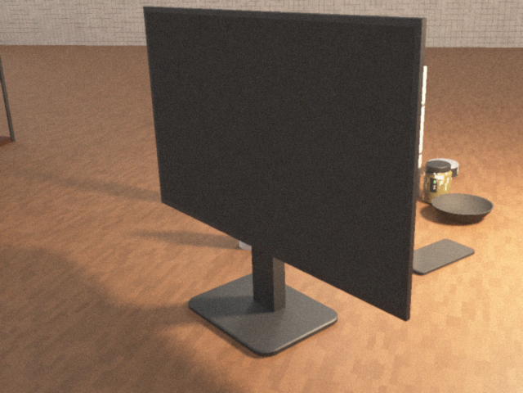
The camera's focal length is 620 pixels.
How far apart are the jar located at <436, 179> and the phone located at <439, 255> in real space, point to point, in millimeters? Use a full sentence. The distance from the jar located at <436, 179> to the phone located at <439, 255> is 297 millimeters.
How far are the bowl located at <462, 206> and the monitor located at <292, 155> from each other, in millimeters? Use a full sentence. The vector from the bowl located at <462, 206> to the monitor located at <292, 155> has a length of 706 millimeters.
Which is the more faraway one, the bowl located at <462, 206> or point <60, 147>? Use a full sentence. Given the bowl located at <462, 206> and point <60, 147>, the farther one from the lens is point <60, 147>.
